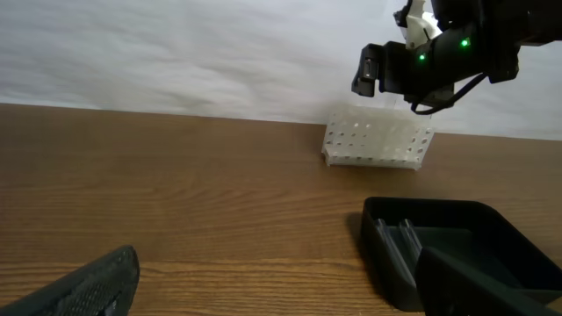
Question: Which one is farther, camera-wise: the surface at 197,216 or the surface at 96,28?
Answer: surface at 96,28

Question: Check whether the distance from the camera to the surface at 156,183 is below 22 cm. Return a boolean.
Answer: False

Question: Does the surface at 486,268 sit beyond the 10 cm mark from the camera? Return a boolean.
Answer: True

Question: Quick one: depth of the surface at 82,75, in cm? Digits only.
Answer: 55.3

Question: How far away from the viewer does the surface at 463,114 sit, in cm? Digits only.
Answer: 68.4

